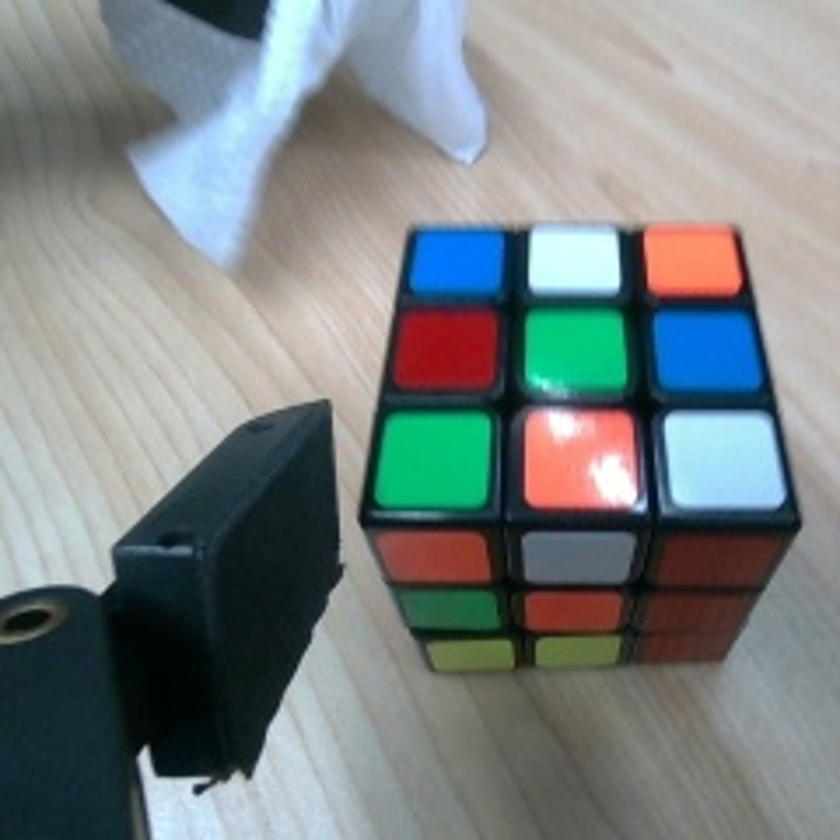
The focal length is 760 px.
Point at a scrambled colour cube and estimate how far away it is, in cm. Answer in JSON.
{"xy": [575, 421], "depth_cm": 10.4}
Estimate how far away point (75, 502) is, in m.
0.163
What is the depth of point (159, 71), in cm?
19.5
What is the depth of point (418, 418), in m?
0.088
